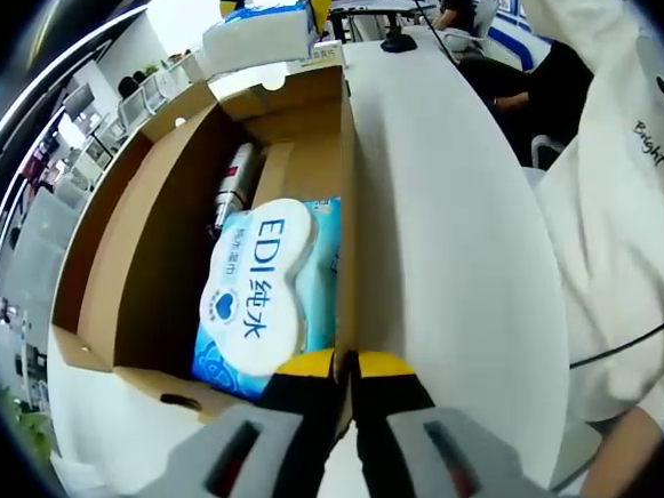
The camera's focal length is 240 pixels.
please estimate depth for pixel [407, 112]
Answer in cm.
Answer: ~27.7 cm
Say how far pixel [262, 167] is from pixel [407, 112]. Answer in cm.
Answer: ~20.4 cm
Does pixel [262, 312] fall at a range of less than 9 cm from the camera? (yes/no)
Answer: no
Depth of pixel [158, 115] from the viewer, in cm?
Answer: ~23.0 cm
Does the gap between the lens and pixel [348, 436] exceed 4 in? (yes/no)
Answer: yes
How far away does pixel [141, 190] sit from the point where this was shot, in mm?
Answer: ~186 mm
